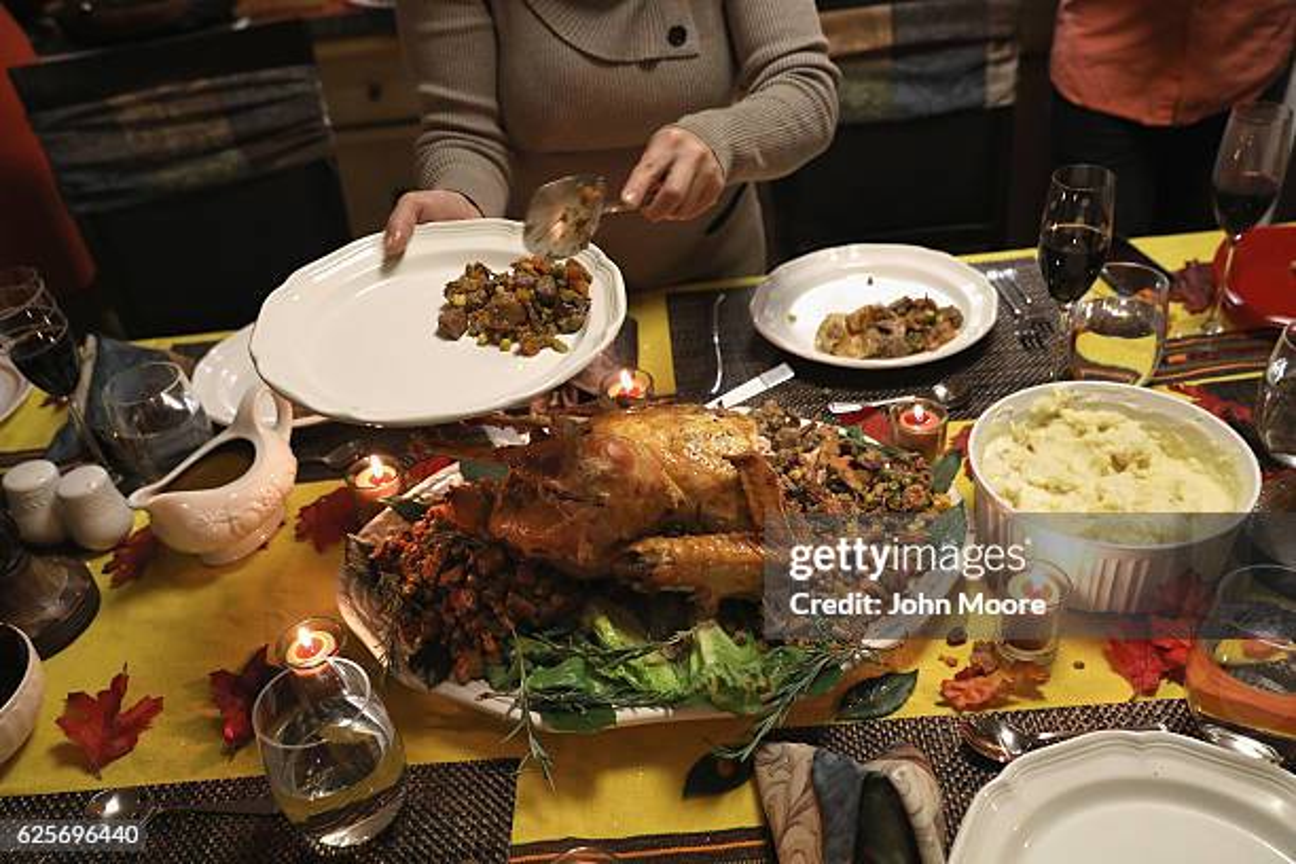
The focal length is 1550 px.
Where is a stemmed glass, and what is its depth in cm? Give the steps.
Location: (1248, 178)
Opposite edges: (1210, 331), (1267, 102)
Apparent span = √((1267 − 1210)² + (331 − 102)²) = 236 px
Actual span ≈ 22.4 cm
Depth = focal length × actual span ÷ apparent span = 1550 × 22.4 ÷ 236 = 147.1 cm
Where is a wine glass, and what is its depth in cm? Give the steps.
Location: (1076, 231)
Opposite edges: (1062, 331), (1087, 166)
Apparent span = √((1087 − 1062)² + (331 − 166)²) = 167 px
Actual span ≈ 15.4 cm
Depth = focal length × actual span ÷ apparent span = 1550 × 15.4 ÷ 167 = 142.9 cm
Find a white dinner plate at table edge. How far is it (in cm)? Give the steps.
Location: (397, 342)
Opposite edges: (253, 346), (625, 308)
Apparent span = √((625 − 253)² + (346 − 308)²) = 374 px
Actual span ≈ 30.6 cm
Depth = focal length × actual span ÷ apparent span = 1550 × 30.6 ÷ 374 = 126.8 cm
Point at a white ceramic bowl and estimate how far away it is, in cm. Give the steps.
Location: (1106, 558)
Opposite edges: (977, 488), (1250, 511)
Apparent span = √((1250 − 977)² + (511 − 488)²) = 274 px
Actual span ≈ 21.6 cm
Depth = focal length × actual span ÷ apparent span = 1550 × 21.6 ÷ 274 = 122.2 cm
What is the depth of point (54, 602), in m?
1.362
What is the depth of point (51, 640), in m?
1.347
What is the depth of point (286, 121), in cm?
200.1
